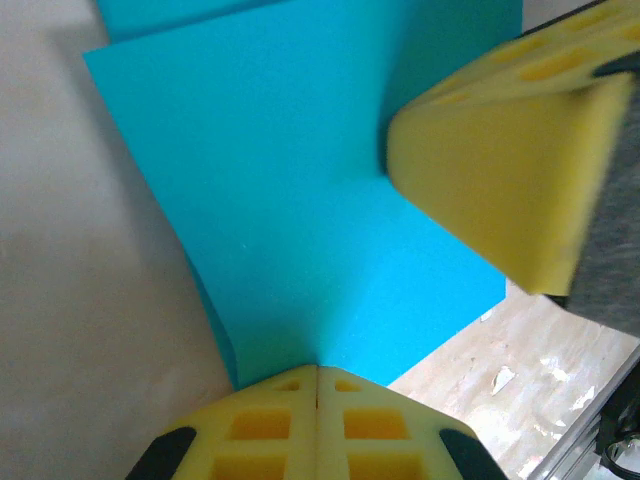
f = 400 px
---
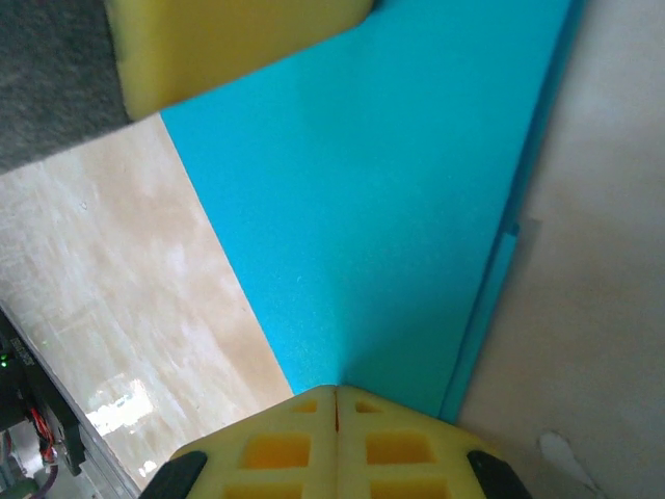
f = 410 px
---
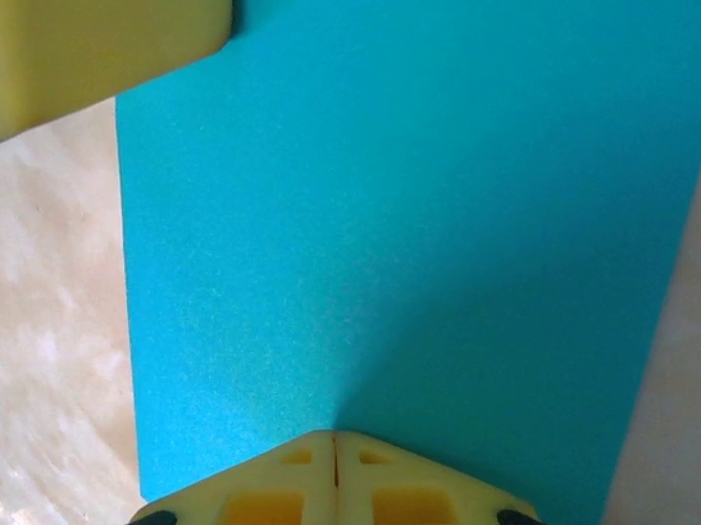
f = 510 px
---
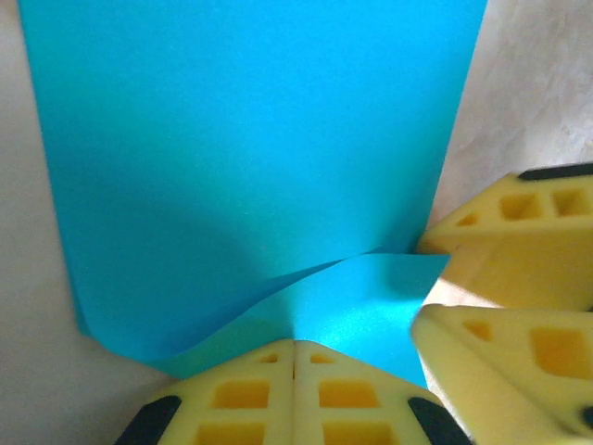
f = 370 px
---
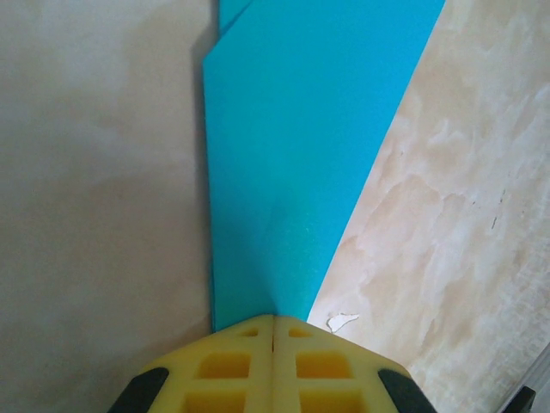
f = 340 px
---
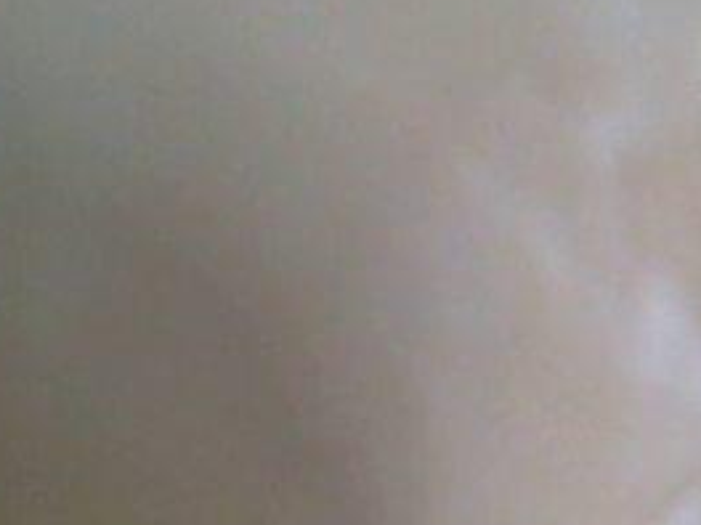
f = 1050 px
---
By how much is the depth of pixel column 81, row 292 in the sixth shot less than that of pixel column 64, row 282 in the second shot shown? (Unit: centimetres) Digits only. 14.6
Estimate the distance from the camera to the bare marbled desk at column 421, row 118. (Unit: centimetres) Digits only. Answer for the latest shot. 8.6
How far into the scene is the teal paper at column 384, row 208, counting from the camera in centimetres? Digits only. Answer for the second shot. 7.0
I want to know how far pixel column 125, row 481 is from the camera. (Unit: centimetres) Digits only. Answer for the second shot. 25.6
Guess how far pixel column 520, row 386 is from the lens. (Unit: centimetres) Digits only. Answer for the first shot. 17.1
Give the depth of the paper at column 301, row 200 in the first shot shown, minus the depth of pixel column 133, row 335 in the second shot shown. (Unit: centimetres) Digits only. -9.7
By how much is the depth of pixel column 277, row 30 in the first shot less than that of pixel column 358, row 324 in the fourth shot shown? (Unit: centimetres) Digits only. 4.5
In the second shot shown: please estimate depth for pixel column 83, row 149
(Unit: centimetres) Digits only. 15.0
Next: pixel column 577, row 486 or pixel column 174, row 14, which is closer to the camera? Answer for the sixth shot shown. pixel column 174, row 14
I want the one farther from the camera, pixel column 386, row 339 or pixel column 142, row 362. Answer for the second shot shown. pixel column 142, row 362
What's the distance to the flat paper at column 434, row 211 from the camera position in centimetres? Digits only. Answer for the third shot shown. 7.1
